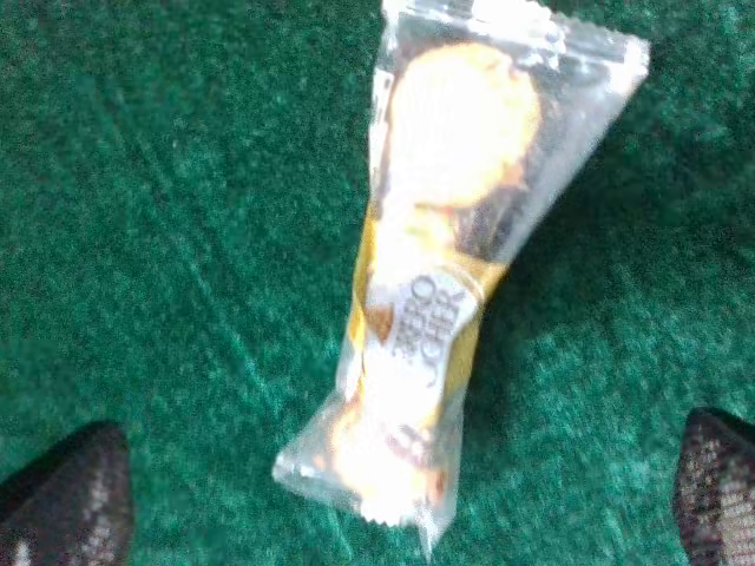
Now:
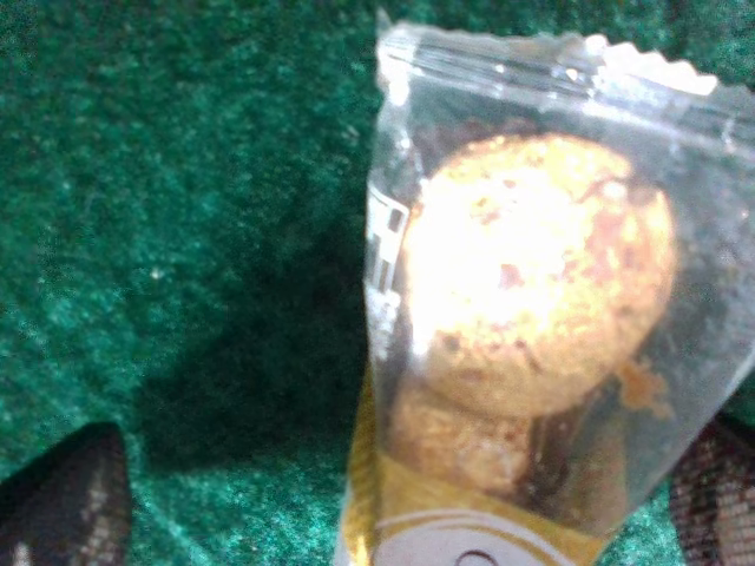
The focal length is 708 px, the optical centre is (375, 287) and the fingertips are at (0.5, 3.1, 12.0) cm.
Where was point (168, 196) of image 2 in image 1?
[257, 90]
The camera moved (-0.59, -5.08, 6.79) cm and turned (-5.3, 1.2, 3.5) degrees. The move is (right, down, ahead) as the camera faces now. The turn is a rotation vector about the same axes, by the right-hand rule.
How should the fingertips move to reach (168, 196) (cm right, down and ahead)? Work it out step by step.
Same point in image 1: (257, 90)
Lens distortion: small
With the camera's turn undone = (257, 90) rotated by (5.3, -1.2, -3.5) degrees = (224, 25)
Parallax in y = 25 - 196 = -171 px
Pixels from centre = 25 - 287 = -262 px
Depth = (focal length × move down - pixels from centre × move ahead) / parallax = (708 × (-5.08) - (-262) × 6.79) / (-171) = (-3596.64 - (-1778.98)) / (-171) = -1817.66 / (-171) = 10.6 cm
Right of the camera = (x - centre x) × depth / focal length = (168 - 375) × 10.6 / 708 = -3.1 cm
Down from the camera = (y - centre y) × depth / focal length = (196 - 287) × 10.6 / 708 = -1.4 cm
From the fingertips = (right, down, depth) - fingertips = (-3.1, -1.4, 10.6) - (0.5, 3.1, 12.0) = (-3.6, -4.5, -1.4) cm
If I closed now, would that point be between the fingertips? no
